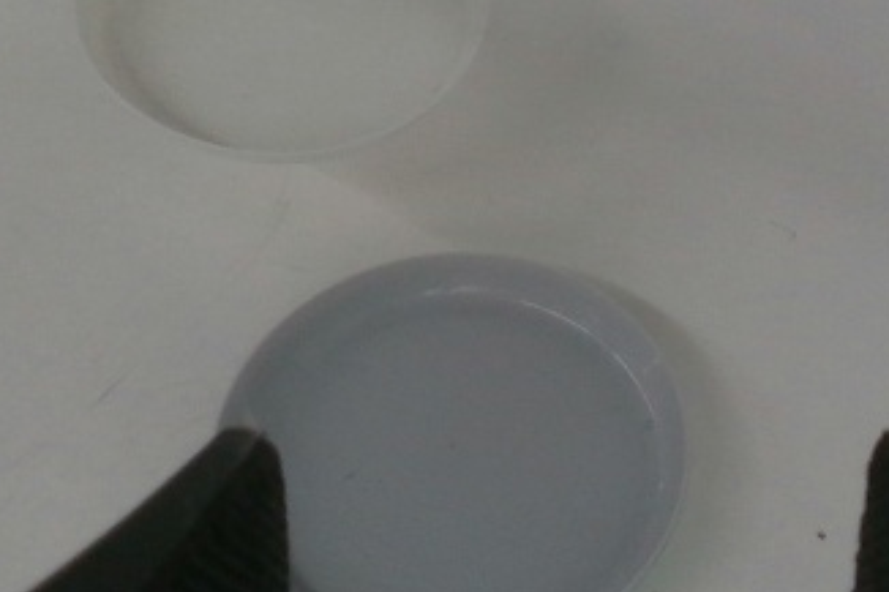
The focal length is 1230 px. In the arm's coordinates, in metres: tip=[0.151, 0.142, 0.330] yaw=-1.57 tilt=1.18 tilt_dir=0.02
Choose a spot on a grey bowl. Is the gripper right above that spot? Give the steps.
Grey bowl: pixel (456, 386)
Where the gripper would land: below the picture
Offset right in the picture ≈ -0.049 m
Offset up in the picture ≈ 0.256 m
Picture right, in the arm's axes = (cos(yaw), sin(yaw)) = (cos(-1.57), sin(-1.57)) = (0.001, -1.000)
Picture up, in the arm's axes = (-sin(yaw), cos(yaw)) = (1.000, 0.001)
Move = offset right × picture right + offset up × picture up = -0.049 × (0.001, -1.000) + 0.256 × (1.000, 0.001) = (0.256, 0.049) m
Goal = tip + move = (0.151, 0.142) + (0.256, 0.049) = (0.407, 0.191) m
Distance to move = √(0.256² + 0.049²) = 0.261 m
Lined up (within 0.02 m)? 0.261 ≥ 0.02, so no
